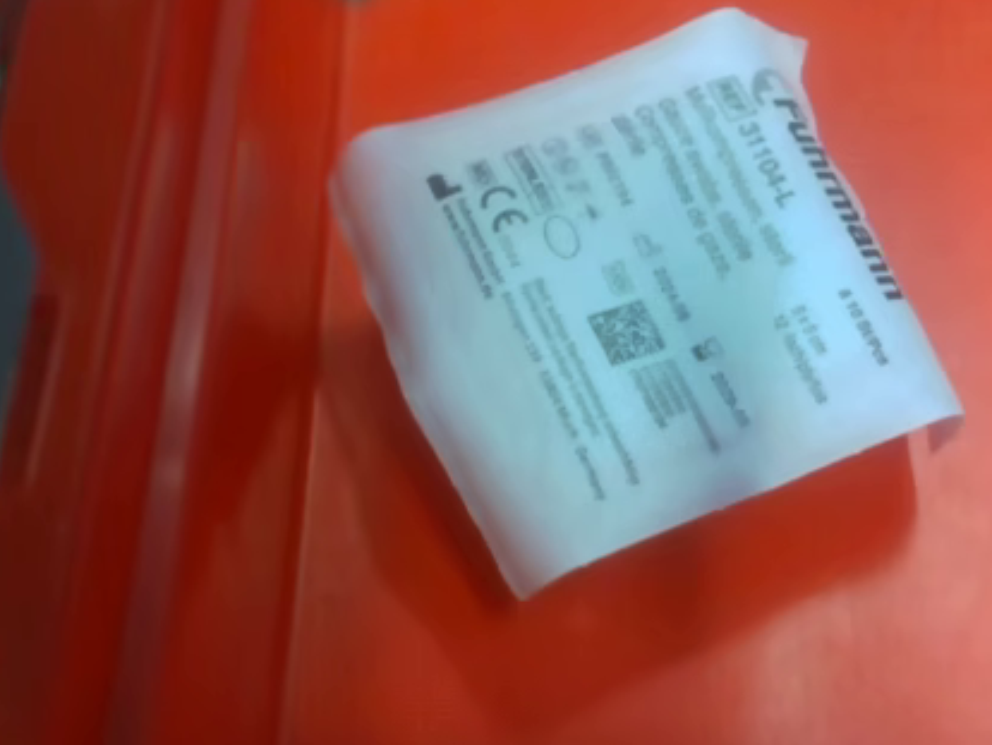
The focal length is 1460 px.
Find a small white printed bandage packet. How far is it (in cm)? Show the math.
Position in the image: (648, 319)
Opposite edges: (401, 383), (851, 194)
Apparent size = √((851 − 401)² + (383 − 194)²) = 488 px
True size ≈ 6.9 cm
Distance from the camera = focal length × true size / apparent size = 1460 × 6.9 / 488 = 20.6 cm
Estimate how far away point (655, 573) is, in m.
0.21
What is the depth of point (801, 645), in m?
0.20
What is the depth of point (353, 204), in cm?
20.5
